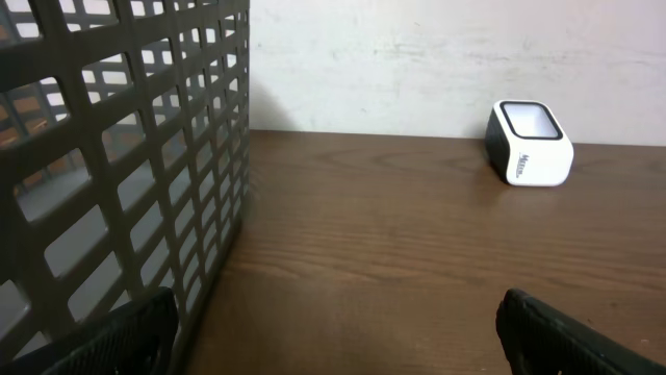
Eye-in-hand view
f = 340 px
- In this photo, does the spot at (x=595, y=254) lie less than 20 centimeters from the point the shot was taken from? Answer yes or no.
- no
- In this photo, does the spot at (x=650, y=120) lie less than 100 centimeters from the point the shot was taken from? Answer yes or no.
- yes
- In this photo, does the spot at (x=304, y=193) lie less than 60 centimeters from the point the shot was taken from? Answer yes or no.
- yes
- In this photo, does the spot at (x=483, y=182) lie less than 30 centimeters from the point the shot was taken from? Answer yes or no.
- no
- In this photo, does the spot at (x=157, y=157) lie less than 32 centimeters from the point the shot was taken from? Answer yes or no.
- yes
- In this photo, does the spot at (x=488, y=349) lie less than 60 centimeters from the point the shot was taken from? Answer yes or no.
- yes
